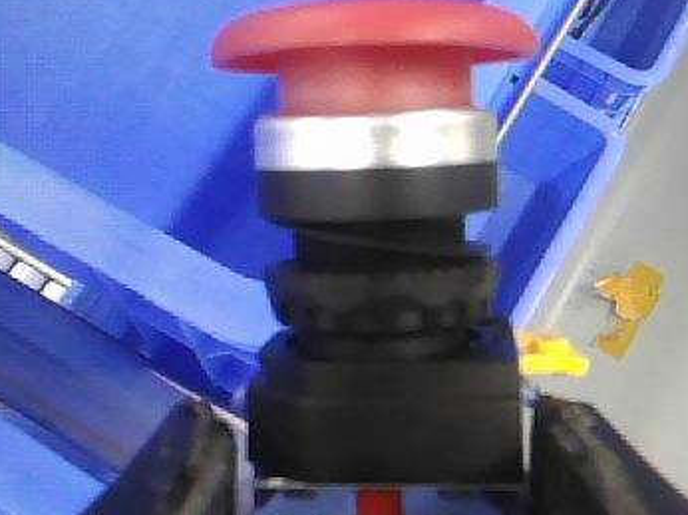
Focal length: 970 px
Measured in 3D, the distance from pixel (362, 442) to pixel (454, 114) is 39 mm.
The distance from the camera to pixel (94, 30) minus the distance to pixel (454, 114) comes out to 315 mm.
Pixel (136, 189) sits 402 mm from the camera.
Relative to the camera, pixel (607, 10) sits at a depth of 1134 mm.
From the viewpoint of this photo, pixel (362, 442) is 111 mm away.
Measured point to point, pixel (633, 470) and pixel (607, 10) are 1117 mm apart.
